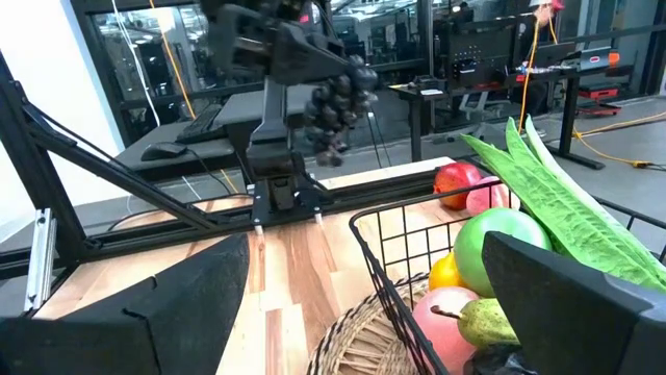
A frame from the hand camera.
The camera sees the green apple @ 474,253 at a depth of 0.3 m.
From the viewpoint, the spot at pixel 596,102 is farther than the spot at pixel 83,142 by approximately 3.1 m.
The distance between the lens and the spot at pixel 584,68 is 2.3 m.
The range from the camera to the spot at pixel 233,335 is 0.4 m.
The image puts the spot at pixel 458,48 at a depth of 2.0 m.
